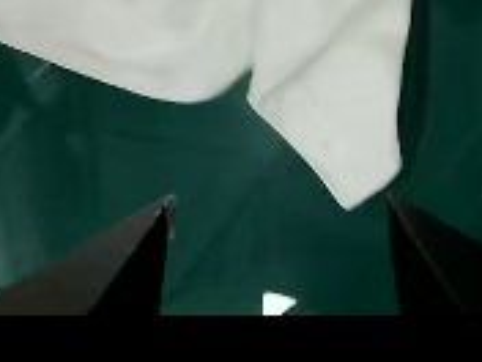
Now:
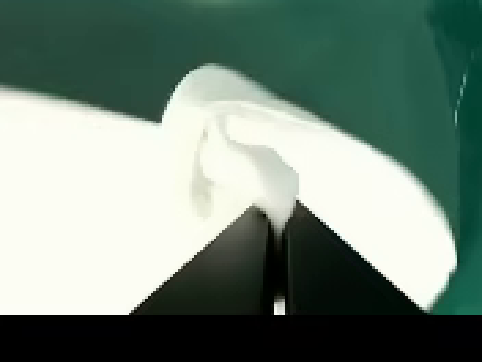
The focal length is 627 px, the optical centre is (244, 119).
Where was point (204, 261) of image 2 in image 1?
on the gripper
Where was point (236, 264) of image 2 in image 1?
on the gripper
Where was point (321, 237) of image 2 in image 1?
on the gripper
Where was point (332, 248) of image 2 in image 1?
on the gripper
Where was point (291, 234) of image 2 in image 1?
on the gripper
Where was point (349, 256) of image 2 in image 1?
on the gripper
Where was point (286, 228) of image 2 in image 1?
on the gripper
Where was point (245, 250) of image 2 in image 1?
on the gripper
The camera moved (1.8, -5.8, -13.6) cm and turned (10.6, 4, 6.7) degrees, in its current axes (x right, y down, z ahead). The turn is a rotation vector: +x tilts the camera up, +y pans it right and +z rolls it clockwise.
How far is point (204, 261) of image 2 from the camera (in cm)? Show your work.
In image 1: it moves with the camera, so can't triangulate
Depth ≈ 12.4 cm
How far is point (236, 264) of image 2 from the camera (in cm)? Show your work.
In image 1: it moves with the camera, so can't triangulate
Depth ≈ 12.3 cm
